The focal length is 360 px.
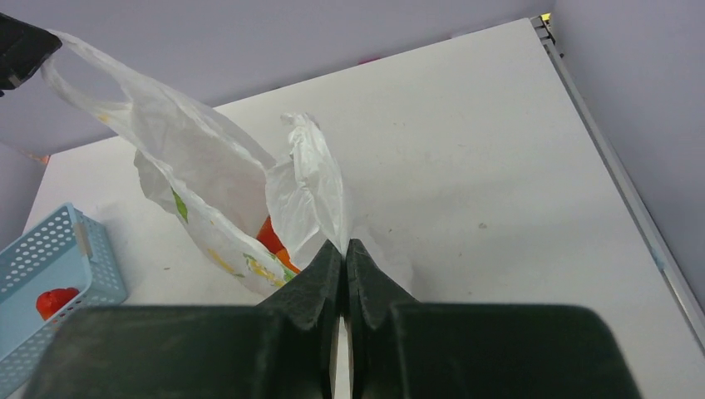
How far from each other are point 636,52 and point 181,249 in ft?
2.435

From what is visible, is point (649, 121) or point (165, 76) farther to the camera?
point (165, 76)

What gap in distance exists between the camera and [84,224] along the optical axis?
639 mm

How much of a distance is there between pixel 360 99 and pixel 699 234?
0.517 meters

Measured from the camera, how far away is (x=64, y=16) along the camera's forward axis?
58.7 centimetres

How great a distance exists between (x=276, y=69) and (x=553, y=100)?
1.654 feet

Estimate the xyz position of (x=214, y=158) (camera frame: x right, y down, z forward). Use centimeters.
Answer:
(-11.2, -3.4, 29.8)

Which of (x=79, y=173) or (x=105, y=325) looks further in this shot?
(x=79, y=173)

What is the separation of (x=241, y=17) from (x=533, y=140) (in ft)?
1.708

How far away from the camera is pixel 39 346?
0.562 metres

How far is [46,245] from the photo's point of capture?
67.5 centimetres

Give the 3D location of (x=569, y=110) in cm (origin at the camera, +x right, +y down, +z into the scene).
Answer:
(33.5, -13.5, 54.6)

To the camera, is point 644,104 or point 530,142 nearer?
point 644,104

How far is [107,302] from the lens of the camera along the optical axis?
593 mm

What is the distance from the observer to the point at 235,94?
77.1cm

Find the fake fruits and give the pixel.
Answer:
[269,238]

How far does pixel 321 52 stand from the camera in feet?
2.283

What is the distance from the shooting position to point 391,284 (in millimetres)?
92
